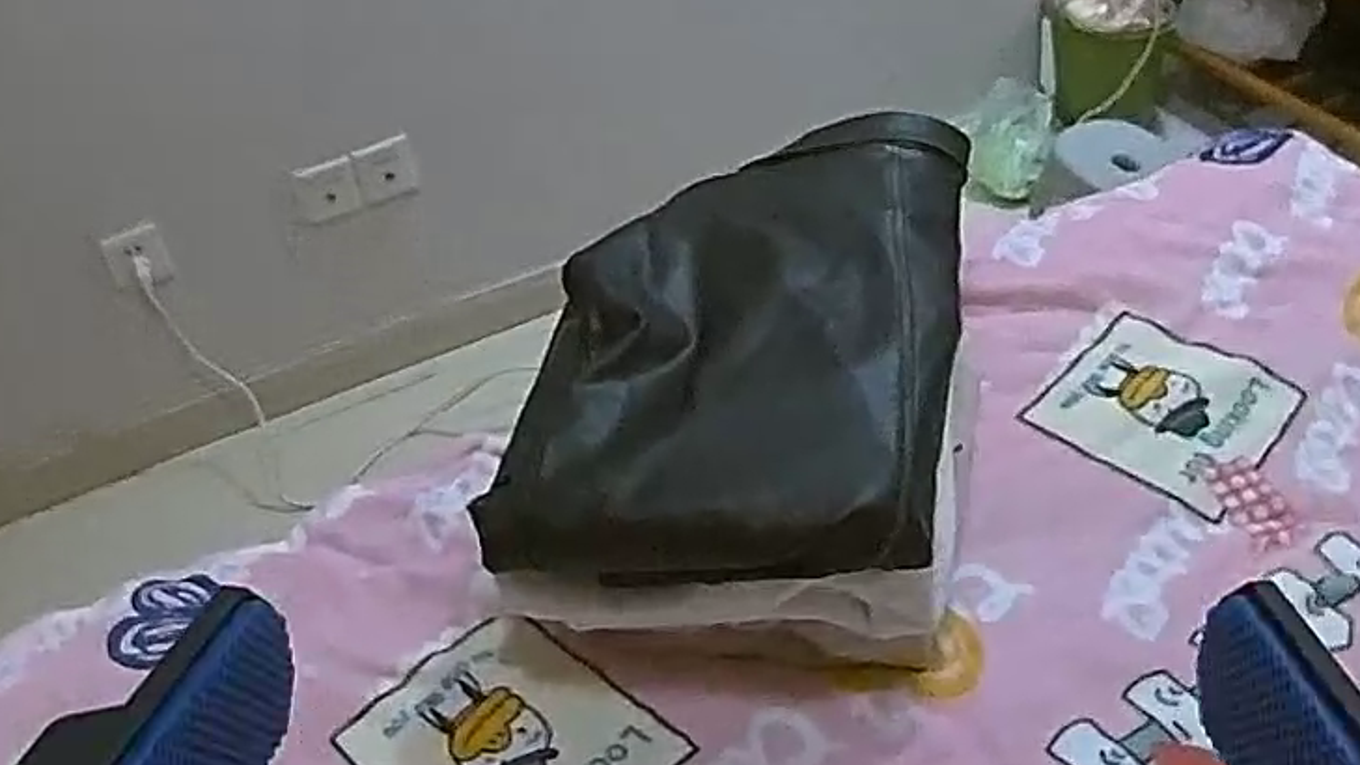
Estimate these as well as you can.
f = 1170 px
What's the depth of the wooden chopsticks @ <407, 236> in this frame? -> The camera can't see the wooden chopsticks from here.
teleop here, will the folded black leather jacket @ <750, 366> fit between the pads at 100 millimetres open? -> No.
